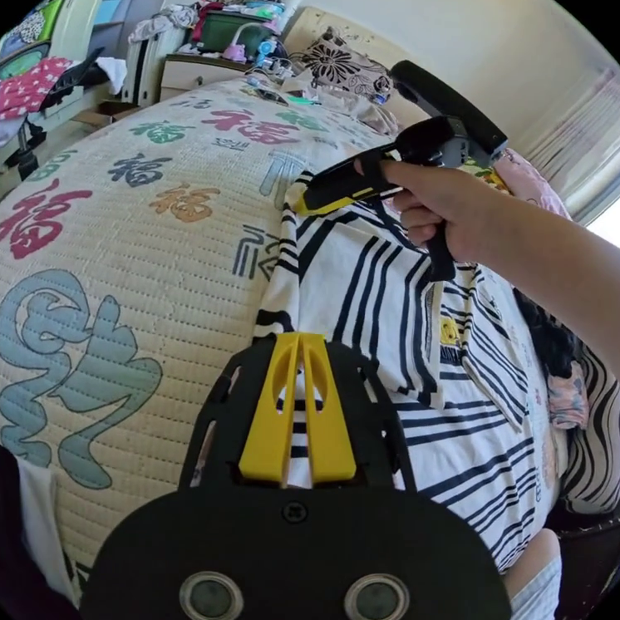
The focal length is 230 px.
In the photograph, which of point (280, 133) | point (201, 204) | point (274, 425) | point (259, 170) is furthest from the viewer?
point (280, 133)

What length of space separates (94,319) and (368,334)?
10.17 inches

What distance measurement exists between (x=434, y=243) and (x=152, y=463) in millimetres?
288

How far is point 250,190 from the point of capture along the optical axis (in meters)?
0.28

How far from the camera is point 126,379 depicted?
132 mm

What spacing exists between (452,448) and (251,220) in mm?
360

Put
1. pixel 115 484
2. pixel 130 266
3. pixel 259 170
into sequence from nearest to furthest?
pixel 115 484
pixel 130 266
pixel 259 170

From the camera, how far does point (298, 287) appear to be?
23.4 centimetres

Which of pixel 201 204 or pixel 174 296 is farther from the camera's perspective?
pixel 201 204

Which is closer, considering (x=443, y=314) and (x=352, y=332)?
(x=352, y=332)

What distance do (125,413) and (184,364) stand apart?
2.26 inches

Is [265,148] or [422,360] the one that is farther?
[265,148]

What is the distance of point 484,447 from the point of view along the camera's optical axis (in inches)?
9.74

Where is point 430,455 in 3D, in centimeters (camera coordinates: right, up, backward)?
(13.4, -15.5, -20.5)

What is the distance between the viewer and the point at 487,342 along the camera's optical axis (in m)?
0.37

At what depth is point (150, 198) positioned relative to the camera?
0.697ft

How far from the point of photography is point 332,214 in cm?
32.1

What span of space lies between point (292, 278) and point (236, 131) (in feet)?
1.32

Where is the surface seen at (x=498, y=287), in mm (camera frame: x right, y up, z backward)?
(587, 80, -594)

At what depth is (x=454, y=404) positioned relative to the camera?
0.840 ft

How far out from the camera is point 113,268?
16.0cm

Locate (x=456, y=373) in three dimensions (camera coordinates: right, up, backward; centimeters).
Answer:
(20.7, -8.5, -28.4)
